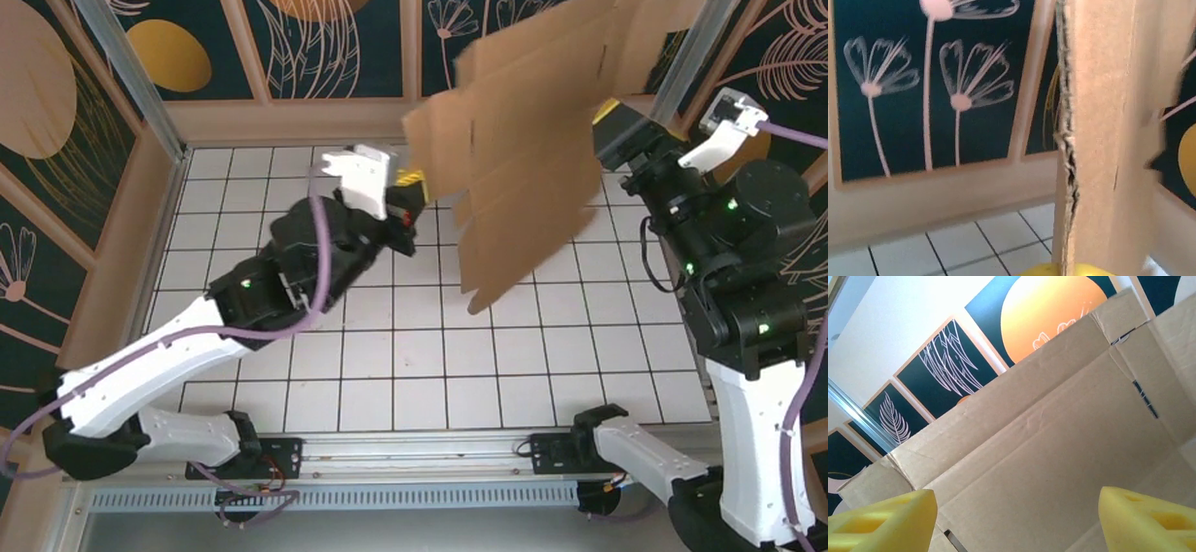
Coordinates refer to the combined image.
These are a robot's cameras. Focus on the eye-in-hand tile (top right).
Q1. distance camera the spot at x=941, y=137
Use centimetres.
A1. 70.6cm

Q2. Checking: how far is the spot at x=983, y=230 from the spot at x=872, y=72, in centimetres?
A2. 36.3cm

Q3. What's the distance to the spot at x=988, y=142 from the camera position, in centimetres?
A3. 76.2cm

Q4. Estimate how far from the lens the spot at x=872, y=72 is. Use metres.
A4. 0.593m

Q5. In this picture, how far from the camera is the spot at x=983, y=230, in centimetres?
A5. 77.1cm

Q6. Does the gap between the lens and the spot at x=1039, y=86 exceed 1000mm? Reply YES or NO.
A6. NO

